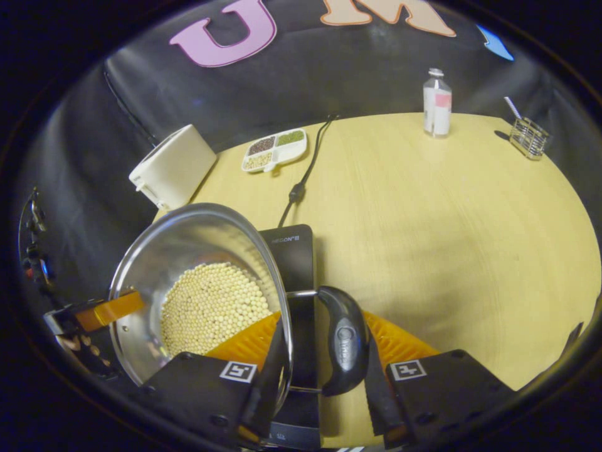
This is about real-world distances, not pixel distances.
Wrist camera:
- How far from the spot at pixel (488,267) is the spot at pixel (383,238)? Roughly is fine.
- 158 millimetres
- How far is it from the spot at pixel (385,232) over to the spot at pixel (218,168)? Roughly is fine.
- 469 millimetres
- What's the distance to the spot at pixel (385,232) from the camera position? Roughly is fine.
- 255 millimetres
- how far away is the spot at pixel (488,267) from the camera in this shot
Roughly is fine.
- 170 millimetres
